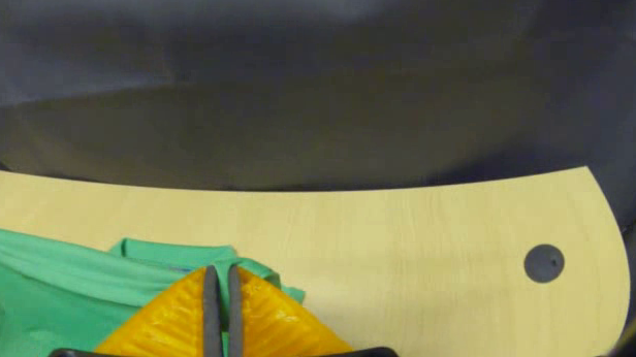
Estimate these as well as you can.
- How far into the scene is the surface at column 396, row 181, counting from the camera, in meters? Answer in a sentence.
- From the viewpoint of this photo, the surface at column 396, row 181 is 0.401 metres away.
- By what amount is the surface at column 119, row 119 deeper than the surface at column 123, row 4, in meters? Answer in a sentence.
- With the surface at column 123, row 4 set to zero depth, the surface at column 119, row 119 sits at 0.110 metres.
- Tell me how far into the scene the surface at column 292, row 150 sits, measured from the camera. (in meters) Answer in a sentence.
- The depth of the surface at column 292, row 150 is 0.368 metres.
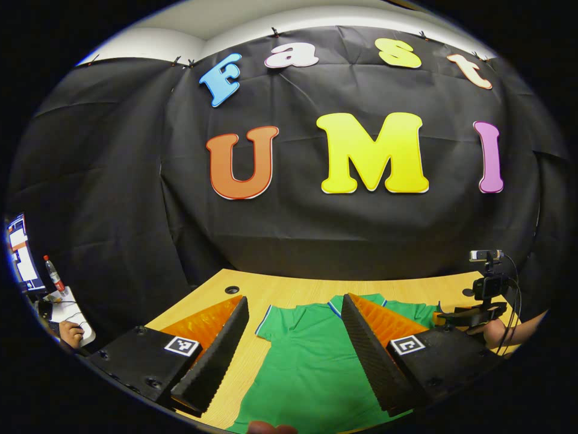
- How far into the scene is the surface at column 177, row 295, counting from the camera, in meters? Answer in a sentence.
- From the viewpoint of this photo, the surface at column 177, row 295 is 0.747 metres away.
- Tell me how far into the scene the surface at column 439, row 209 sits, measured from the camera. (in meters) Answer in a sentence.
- The depth of the surface at column 439, row 209 is 0.464 metres.
